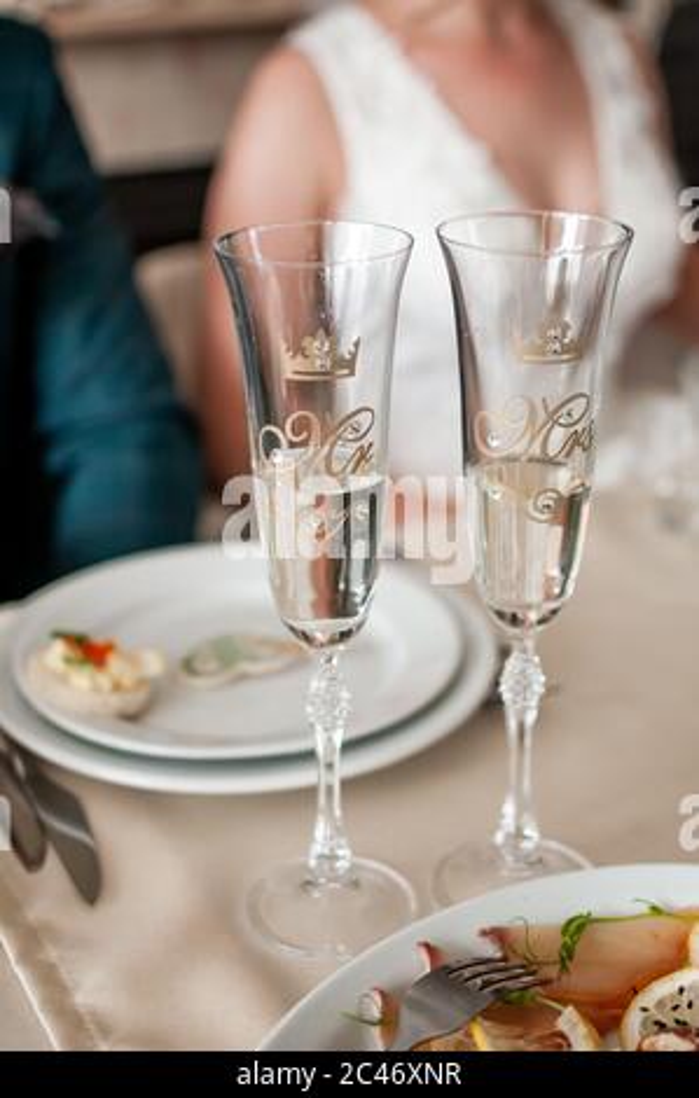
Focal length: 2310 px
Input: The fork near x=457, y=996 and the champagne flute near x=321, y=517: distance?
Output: 6.6 inches
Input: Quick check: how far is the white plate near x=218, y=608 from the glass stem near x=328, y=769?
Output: 8.8 inches
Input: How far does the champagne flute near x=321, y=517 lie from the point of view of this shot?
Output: 30.9 inches
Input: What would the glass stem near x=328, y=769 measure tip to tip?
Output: 3.2 inches
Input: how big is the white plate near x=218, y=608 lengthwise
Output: 7.6 inches
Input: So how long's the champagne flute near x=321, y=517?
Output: 9.7 inches
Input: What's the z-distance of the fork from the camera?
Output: 28.7 inches
